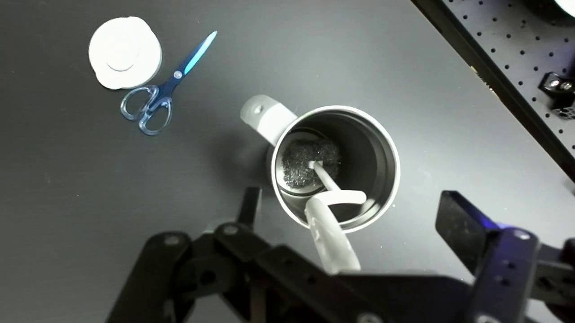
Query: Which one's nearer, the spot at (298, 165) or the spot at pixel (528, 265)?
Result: the spot at pixel (528, 265)
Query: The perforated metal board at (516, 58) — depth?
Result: about 45.8 cm
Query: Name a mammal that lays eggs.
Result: The platypus.
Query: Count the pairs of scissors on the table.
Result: One pair.
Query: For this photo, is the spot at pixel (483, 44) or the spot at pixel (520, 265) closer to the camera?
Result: the spot at pixel (520, 265)
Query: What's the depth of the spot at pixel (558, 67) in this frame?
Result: about 46.2 cm
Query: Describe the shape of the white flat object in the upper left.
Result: It is roughly round, with small protrusions at its edge.
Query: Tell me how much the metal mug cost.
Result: Can't tell from the photo.
